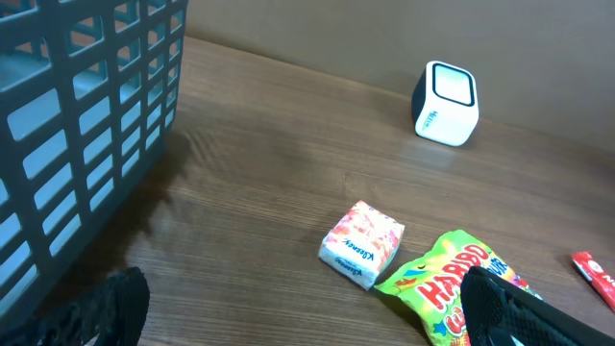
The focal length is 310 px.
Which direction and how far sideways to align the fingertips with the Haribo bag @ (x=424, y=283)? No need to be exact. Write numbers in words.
right ninety-six millimetres
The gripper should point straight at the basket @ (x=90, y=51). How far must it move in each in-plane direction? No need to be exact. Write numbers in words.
left one hundred six millimetres and up sixty millimetres
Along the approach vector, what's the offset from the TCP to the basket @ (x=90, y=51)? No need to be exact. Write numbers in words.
ninety-one millimetres
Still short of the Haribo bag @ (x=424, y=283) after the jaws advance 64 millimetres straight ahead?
yep
